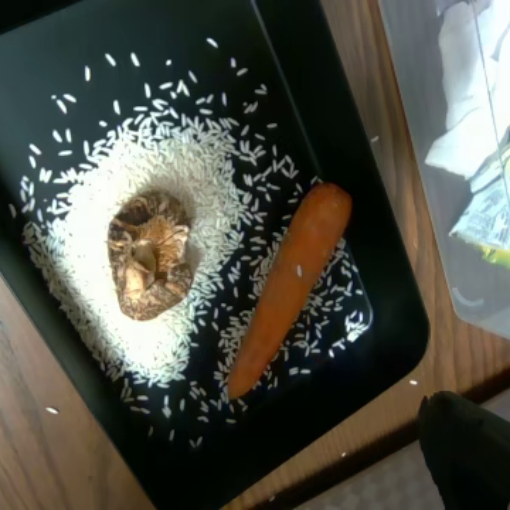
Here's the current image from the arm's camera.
The width across the carrot located at (312,235) works out to twenty-four millimetres.
The camera is separated from the carrot located at (312,235) by two hundred fifty-two millimetres.
